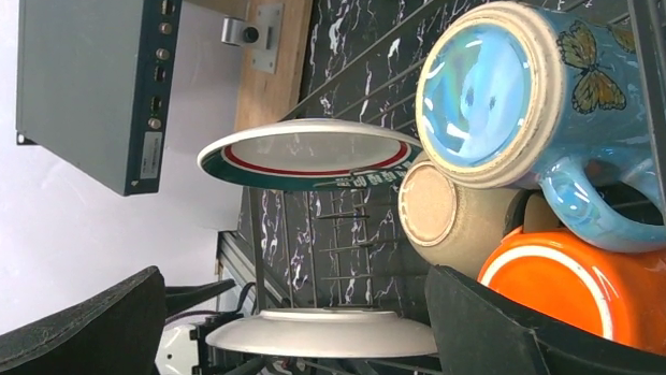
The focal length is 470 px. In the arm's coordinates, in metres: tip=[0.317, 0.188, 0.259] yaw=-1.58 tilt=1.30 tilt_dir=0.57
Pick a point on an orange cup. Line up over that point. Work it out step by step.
Orange cup: at (602, 290)
Spot straight below the gripper: (546, 257)
Gap right in the image ≈ 0.023 m
Gap up in the image ≈ -0.014 m
Image right, in the arm's axes = (cos(yaw), sin(yaw)) = (cos(-1.58), sin(-1.58)) = (-0.009, -1.000)
Image up, in the arm's axes = (-sin(yaw), cos(yaw)) = (1.000, -0.009)
Move = gap right × image right + gap up × image up = 0.023 × (-0.009, -1.000) + (-0.014) × (1.000, -0.009) = (-0.014, -0.023) m
New position = tip + move = (0.317, 0.188) + (-0.014, -0.023) = (0.303, 0.165) m
Distance to move = √((-0.014)² + (-0.023)²) = 0.027 m
Lined up before moving (within 0.02 m)? 0.027 ≥ 0.02, so no
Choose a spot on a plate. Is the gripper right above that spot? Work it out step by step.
Plate: at (301, 154)
Spot straight below the gripper: (546, 257)
Gap right in the image ≈ -0.243 m
Gap up in the image ≈ 0.089 m
Image right, in the arm's axes = (cos(yaw), sin(yaw)) = (cos(-1.58), sin(-1.58)) = (-0.009, -1.000)
Image up, in the arm's axes = (-sin(yaw), cos(yaw)) = (1.000, -0.009)
Move = gap right × image right + gap up × image up = -0.243 × (-0.009, -1.000) + 0.089 × (1.000, -0.009) = (0.091, 0.242) m
New position = tip + move = (0.317, 0.188) + (0.091, 0.242) = (0.408, 0.430) m
Distance to move = √(0.091² + 0.242²) = 0.259 m
Lined up (within 0.02 m)? 0.259 ≥ 0.02, so no
